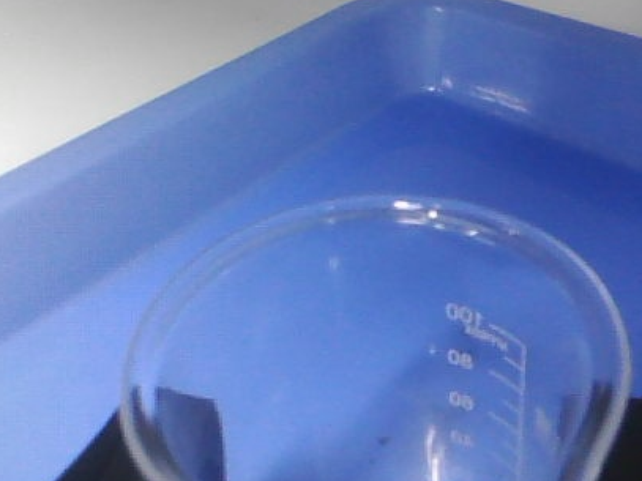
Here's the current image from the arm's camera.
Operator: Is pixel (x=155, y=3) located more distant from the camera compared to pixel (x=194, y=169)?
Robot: yes
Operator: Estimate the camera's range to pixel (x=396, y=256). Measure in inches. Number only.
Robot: 5.1
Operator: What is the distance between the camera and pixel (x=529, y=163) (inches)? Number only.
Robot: 10.1
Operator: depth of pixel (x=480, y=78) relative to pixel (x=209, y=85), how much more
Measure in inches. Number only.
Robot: 1.6
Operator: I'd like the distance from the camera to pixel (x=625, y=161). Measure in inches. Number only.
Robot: 9.7
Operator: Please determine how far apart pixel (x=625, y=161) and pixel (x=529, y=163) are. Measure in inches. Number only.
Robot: 1.2
